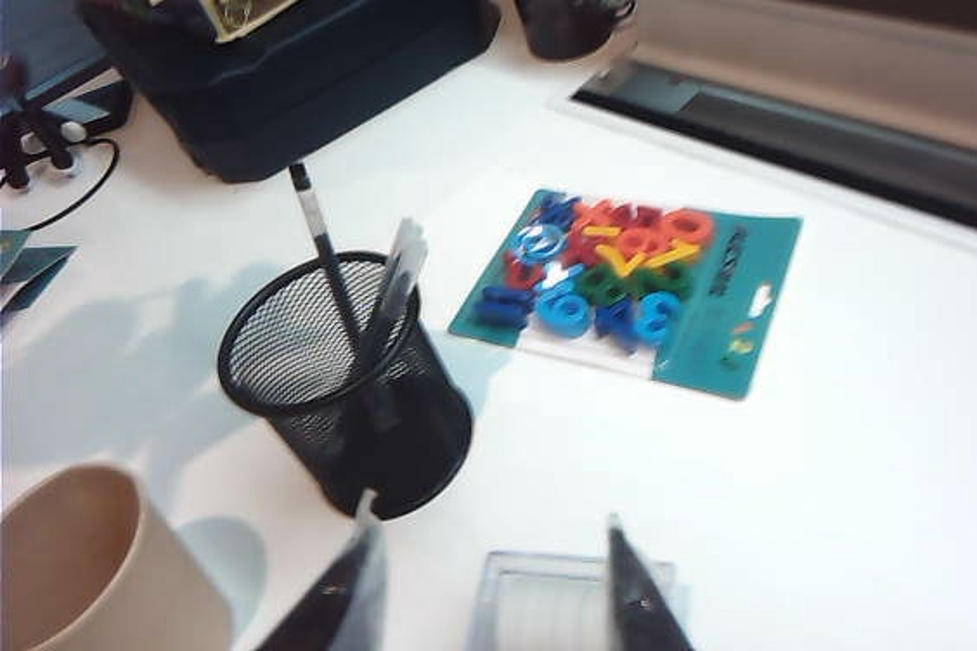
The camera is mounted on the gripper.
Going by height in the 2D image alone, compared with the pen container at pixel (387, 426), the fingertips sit lower.
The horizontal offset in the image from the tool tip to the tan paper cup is 0.20 meters to the left.
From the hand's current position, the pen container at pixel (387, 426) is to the left.
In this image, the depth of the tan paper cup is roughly 0.33 meters.
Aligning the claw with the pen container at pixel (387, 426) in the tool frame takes 0.07 meters to the left and 0.17 meters down.
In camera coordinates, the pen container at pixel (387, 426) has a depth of 0.35 meters.
